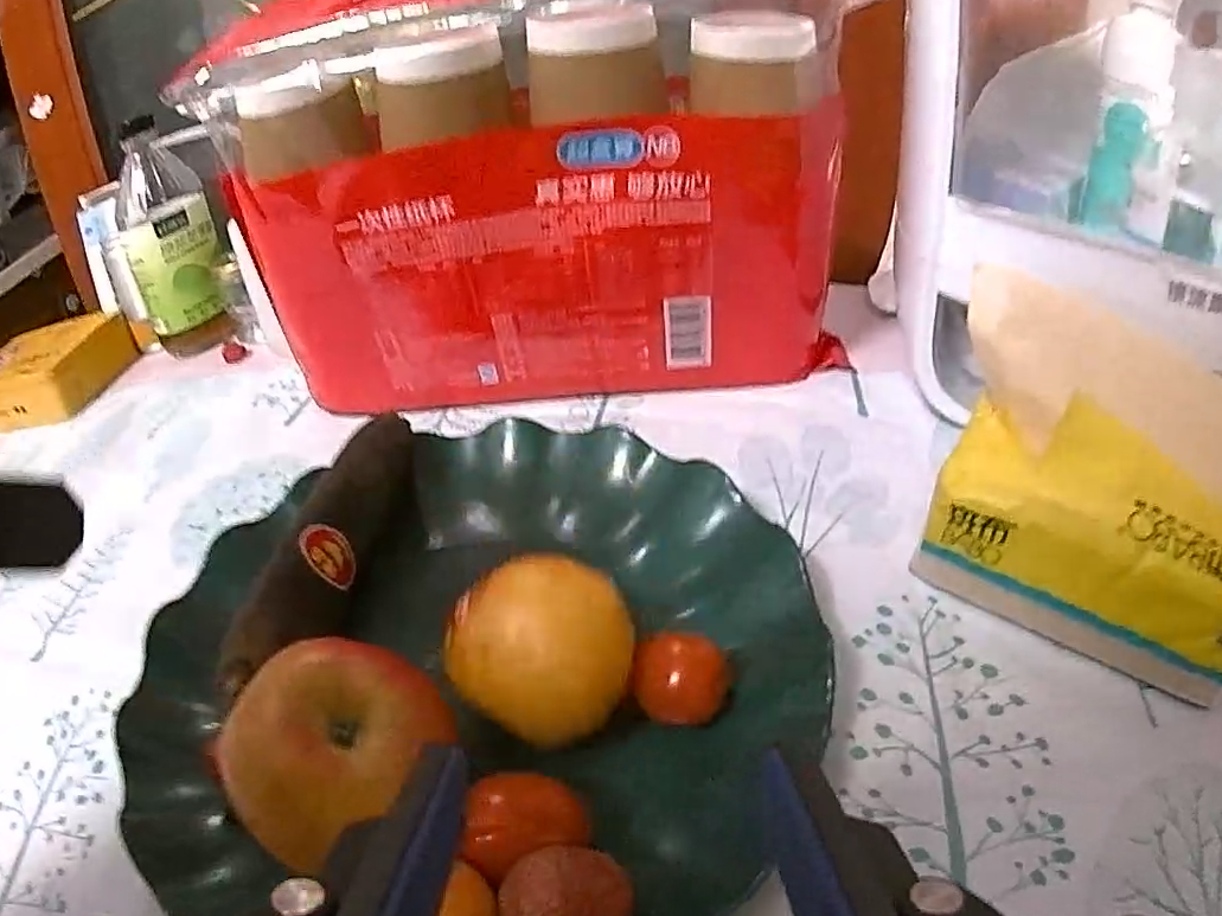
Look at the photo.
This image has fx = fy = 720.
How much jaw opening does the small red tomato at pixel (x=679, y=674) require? 2.9 centimeters
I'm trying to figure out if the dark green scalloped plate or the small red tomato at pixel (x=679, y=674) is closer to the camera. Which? The small red tomato
